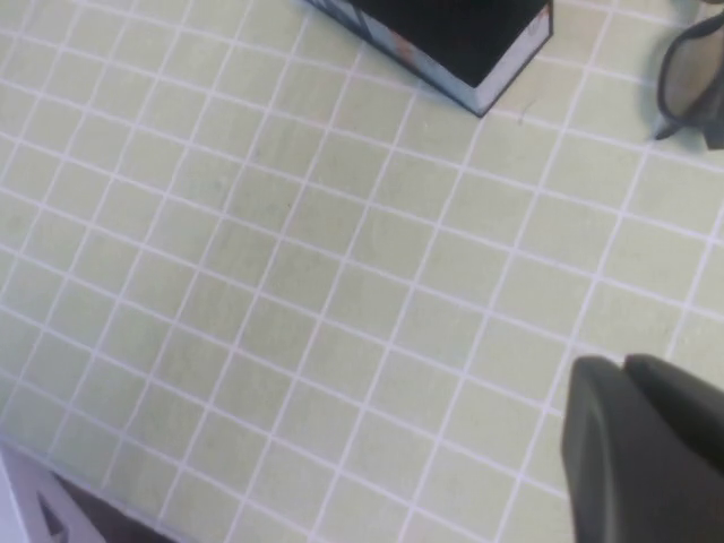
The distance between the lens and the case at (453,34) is 405 mm.
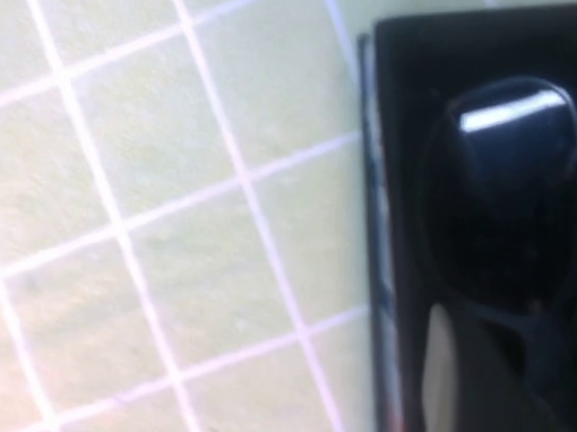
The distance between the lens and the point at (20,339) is 202 mm.
